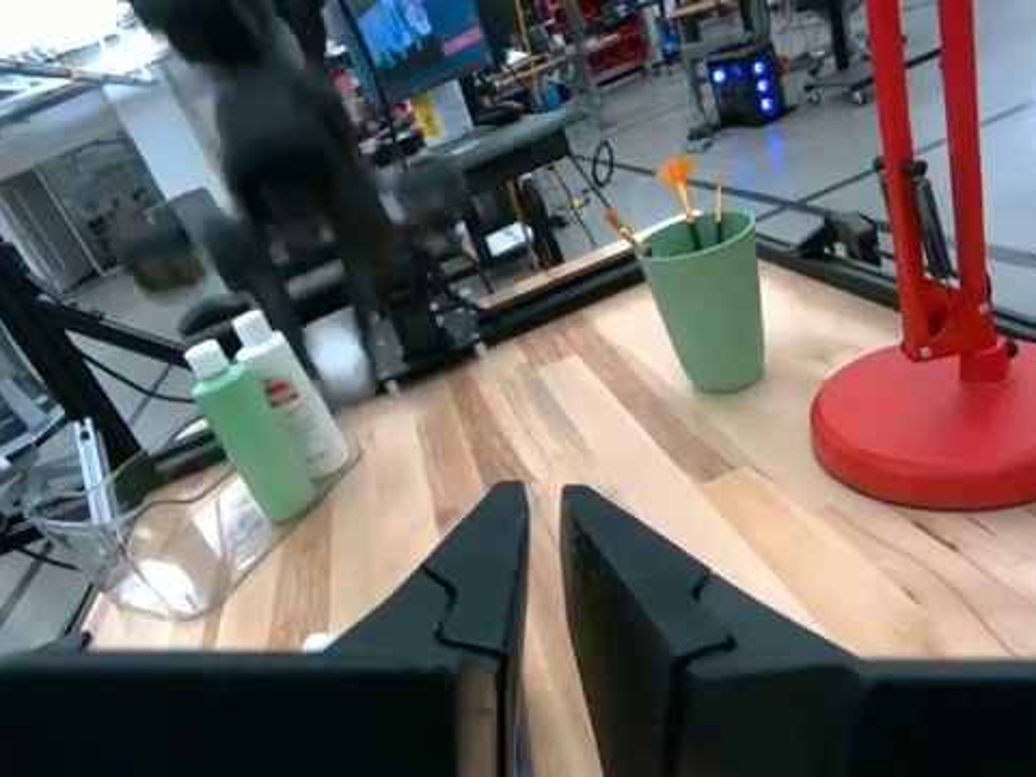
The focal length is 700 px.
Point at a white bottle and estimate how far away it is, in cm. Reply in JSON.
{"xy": [266, 357], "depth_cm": 59.9}
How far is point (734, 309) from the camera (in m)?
0.51
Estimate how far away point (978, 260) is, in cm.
36.7
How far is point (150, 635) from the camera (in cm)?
54.2
